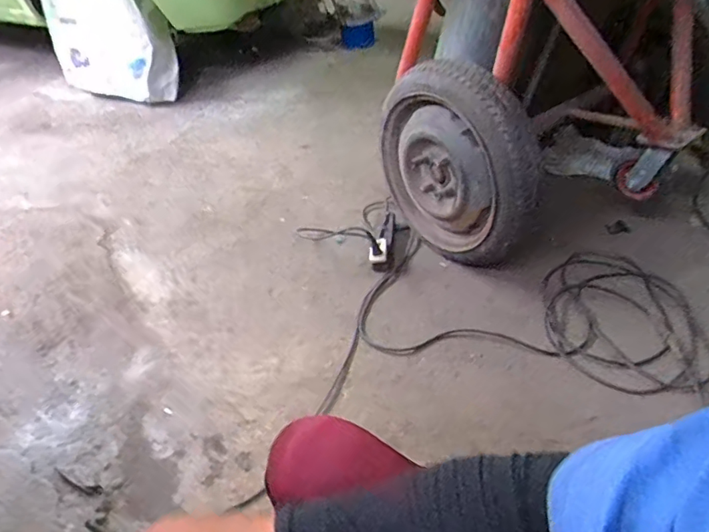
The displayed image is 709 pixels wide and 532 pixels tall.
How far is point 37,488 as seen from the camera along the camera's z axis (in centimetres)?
93.4

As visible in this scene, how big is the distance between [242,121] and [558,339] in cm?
149.9

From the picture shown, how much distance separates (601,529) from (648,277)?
1117mm

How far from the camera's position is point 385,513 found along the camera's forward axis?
39.4 cm

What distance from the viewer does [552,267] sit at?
1.255 meters

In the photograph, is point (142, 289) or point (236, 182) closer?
point (142, 289)

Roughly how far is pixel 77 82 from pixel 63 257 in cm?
121.5

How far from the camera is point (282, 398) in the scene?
3.500 feet

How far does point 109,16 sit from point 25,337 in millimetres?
1393

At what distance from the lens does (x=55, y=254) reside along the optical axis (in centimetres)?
145.0

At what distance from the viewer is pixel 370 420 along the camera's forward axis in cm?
100.7

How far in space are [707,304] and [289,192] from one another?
1.131 m

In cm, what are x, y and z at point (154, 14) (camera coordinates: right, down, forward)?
(-76.4, -96.2, 198.6)

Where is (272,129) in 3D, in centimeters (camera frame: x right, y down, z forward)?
(-32.1, -53.1, 202.7)

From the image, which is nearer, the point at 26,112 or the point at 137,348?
the point at 137,348

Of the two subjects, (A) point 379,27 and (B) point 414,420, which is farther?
(A) point 379,27

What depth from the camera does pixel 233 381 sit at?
111.2cm

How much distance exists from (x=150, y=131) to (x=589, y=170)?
62.74 inches

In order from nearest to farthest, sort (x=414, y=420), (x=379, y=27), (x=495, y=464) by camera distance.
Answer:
(x=495, y=464) < (x=414, y=420) < (x=379, y=27)

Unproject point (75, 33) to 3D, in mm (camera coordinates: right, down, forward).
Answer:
(-1140, -952, 2124)

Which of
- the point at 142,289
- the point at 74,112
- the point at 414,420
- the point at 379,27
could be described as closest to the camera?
the point at 414,420

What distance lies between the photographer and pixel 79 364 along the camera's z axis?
1.162 m

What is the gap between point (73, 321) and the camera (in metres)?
1.259
